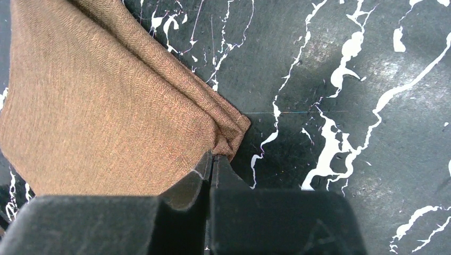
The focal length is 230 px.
Input: How far forward of the tool tip is the brown woven cloth napkin at (113, 119), along the tool axis? (in cm) Use a full sentence.
Output: In the gripper's forward direction, the gap from the tips to the brown woven cloth napkin at (113, 119) measures 4.4 centimeters.
Input: What lateral offset do the fingertips have to make up to be aligned with the brown woven cloth napkin at (113, 119)? (in cm) Use a full sentence.
Output: The left/right displacement of the brown woven cloth napkin at (113, 119) relative to the tool tip is 8.2 centimeters left.
